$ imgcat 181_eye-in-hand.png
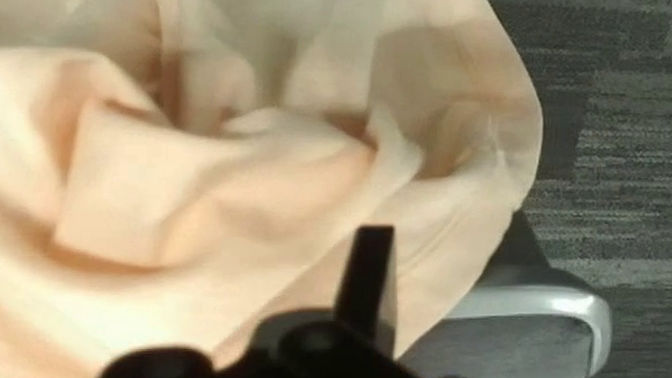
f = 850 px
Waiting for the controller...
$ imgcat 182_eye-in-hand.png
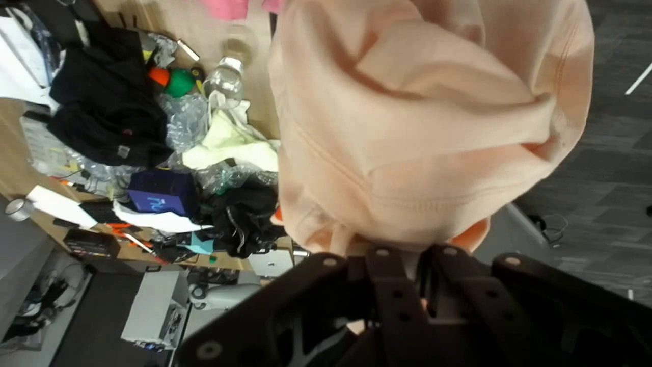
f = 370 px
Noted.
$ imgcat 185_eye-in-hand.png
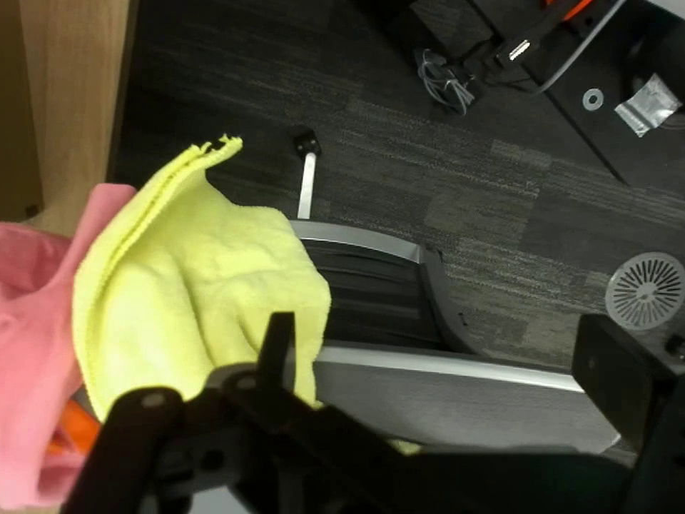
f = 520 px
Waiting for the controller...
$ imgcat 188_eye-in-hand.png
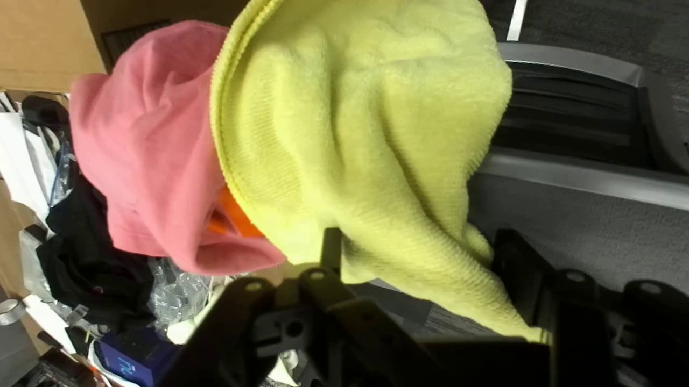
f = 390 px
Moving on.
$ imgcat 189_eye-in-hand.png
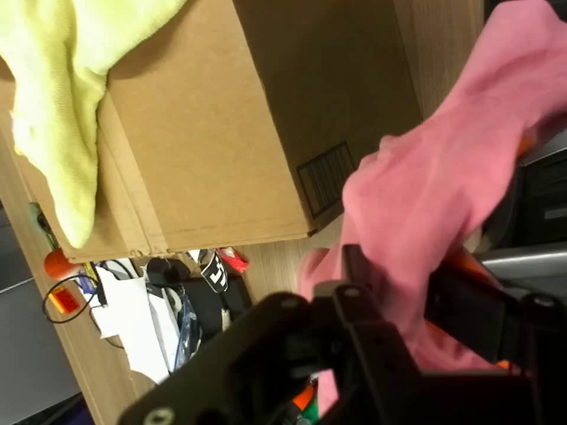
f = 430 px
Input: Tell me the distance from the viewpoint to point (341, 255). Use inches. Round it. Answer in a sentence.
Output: It's 6 inches away.
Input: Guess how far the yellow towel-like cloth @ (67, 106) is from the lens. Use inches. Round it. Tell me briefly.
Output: Roughly 14 inches.
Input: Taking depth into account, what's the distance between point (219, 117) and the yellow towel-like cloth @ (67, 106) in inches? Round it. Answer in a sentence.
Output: It's about 5 inches.
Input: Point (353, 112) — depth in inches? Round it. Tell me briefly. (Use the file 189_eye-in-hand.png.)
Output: 14 inches or so.
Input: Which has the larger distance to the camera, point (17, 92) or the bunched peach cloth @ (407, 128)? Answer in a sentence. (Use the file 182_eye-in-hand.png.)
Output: Point (17, 92) is farther.
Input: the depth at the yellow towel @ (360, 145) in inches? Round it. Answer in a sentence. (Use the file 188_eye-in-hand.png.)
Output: It's 6 inches away.
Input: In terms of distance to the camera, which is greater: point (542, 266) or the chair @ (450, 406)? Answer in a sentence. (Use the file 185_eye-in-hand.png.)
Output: I think point (542, 266).
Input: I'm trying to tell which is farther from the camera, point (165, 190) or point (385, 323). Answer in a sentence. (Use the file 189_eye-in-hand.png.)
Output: Point (165, 190), it's more distant.
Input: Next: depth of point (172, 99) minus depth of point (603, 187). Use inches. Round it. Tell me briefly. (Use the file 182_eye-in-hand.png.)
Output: Approximately -51 inches.
